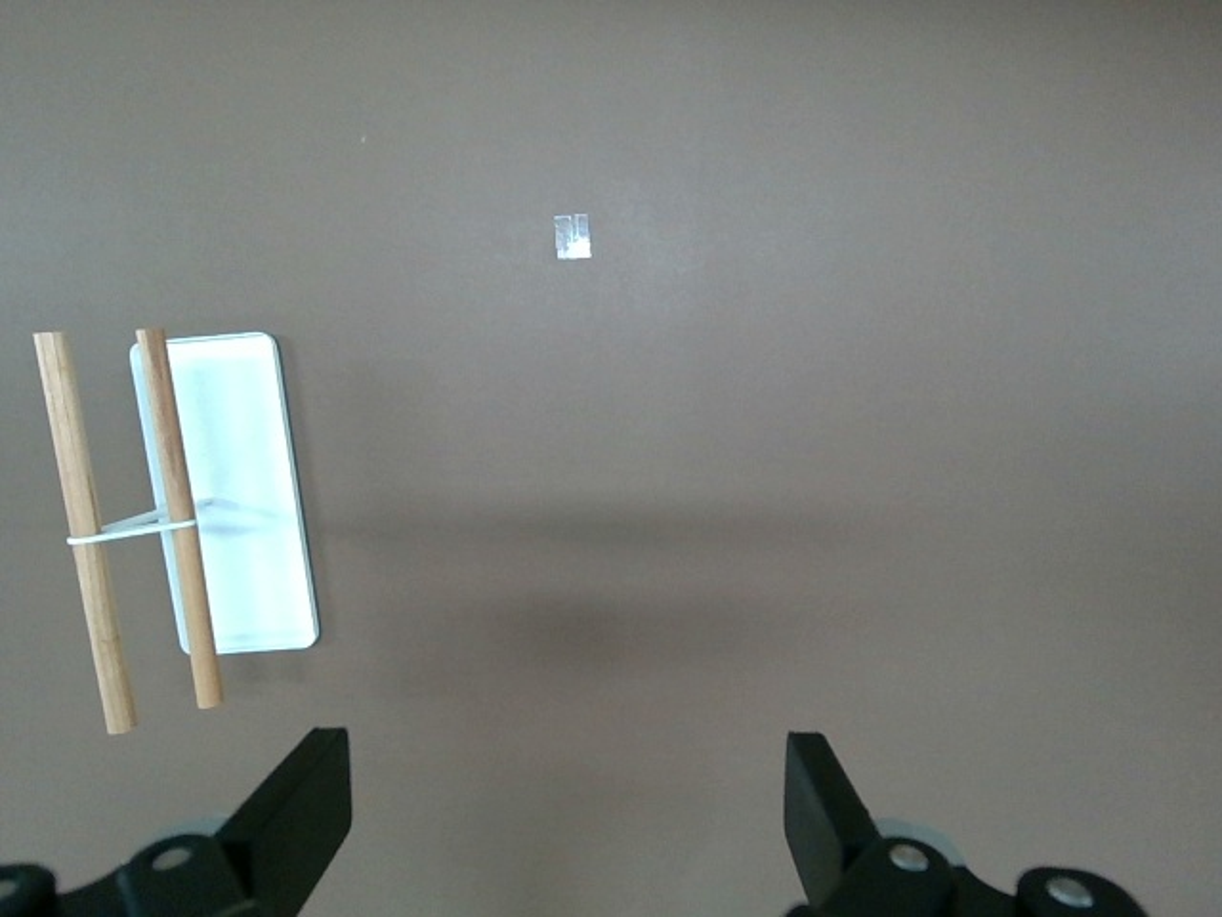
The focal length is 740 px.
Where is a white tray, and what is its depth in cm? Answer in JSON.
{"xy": [226, 373], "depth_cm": 53.4}
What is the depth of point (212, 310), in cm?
53.2
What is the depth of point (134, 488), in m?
0.552
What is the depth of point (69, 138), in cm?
51.5
